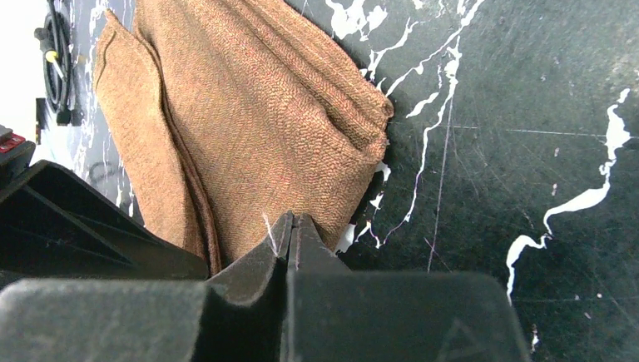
Question: How far does the camera sit from the point at (149, 175), in centimetres? Roughly is fine.
Answer: roughly 23 centimetres

Question: Is the distance from the camera to the point at (602, 354) smaller than the distance from the camera to the point at (85, 229)?
Answer: yes

Question: Can you see whether the point at (226, 343) or the point at (325, 34) is farther from the camera?
Answer: the point at (325, 34)

Question: For this image, determine the depth of the point at (530, 11). Report lengths in centimetres. Roughly is fine.
Answer: roughly 9 centimetres

